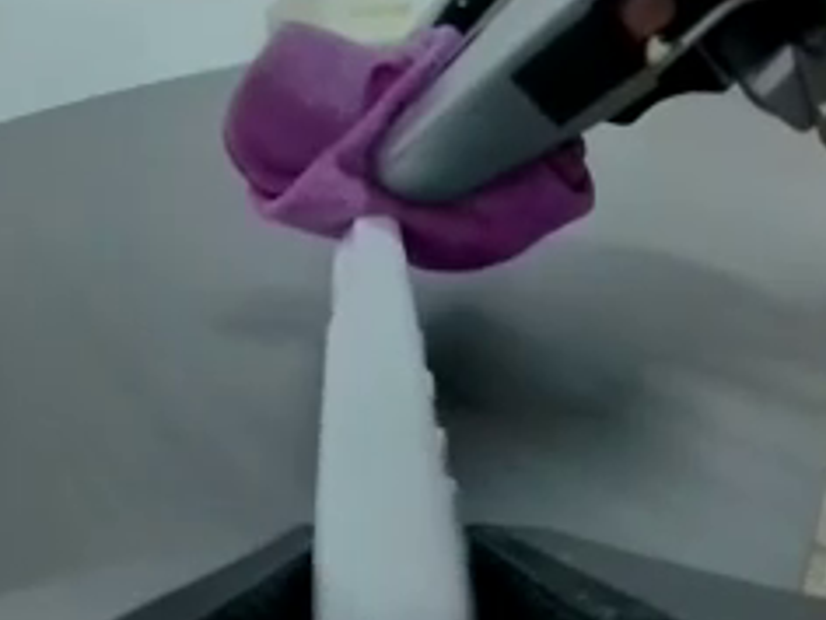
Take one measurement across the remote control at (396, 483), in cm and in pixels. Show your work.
Real size ≈ 2.5 cm
Endpoints: (316, 483), (453, 483)
Size in the image = 453 − 316 = 137 px
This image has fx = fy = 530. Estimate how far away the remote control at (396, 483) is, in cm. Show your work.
Depth = focal length × real size / size in the image = 530 × 2.5 / 137 = 9.7 cm
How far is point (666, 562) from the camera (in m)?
0.10
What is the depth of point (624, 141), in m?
0.38
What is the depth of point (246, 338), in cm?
18.5
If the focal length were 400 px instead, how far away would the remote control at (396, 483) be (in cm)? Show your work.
Depth = focal length × real size / size in the image = 400 × 2.5 / 137 = 7.3 cm
